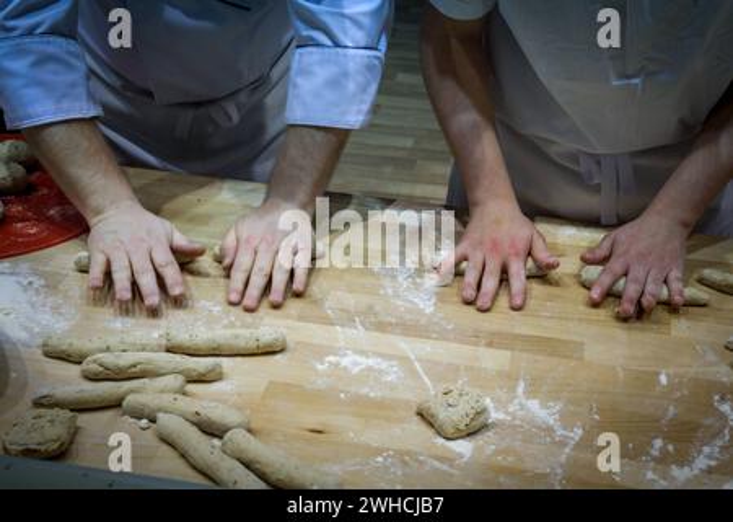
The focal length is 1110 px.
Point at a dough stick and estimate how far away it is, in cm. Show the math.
Location: (106, 392)
Opposite edges: (33, 402), (184, 382)
Size in the image = √((184 − 33)² + (402 − 382)²) = 152 px
True size ≈ 22.0 cm
Depth = focal length × true size ÷ size in the image = 1110 × 22.0 ÷ 152 = 160.7 cm
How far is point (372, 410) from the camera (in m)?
1.619
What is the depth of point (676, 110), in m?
1.902
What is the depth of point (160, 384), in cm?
164.5
